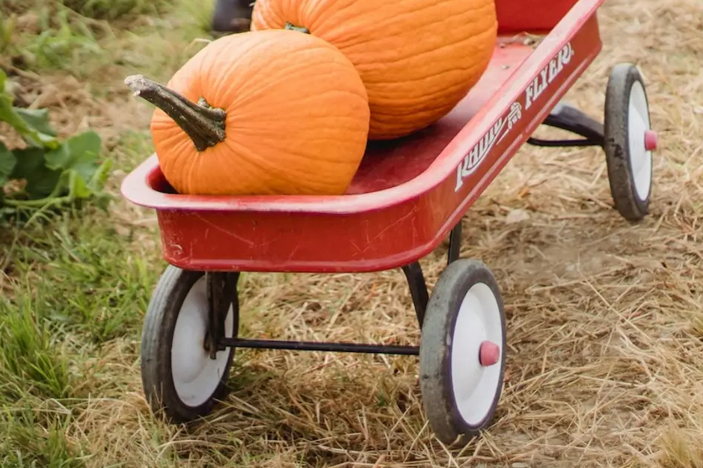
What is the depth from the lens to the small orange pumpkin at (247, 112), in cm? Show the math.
Edges: (130, 89), (365, 89)
Physical size across the view: about 37.3 cm
Apparent size = 365 - 130 = 235 px
Focal length: about 1270 px
Depth = focal length * physical size / apparent size = 1270 * 37.3 / 235 = 201.6 cm
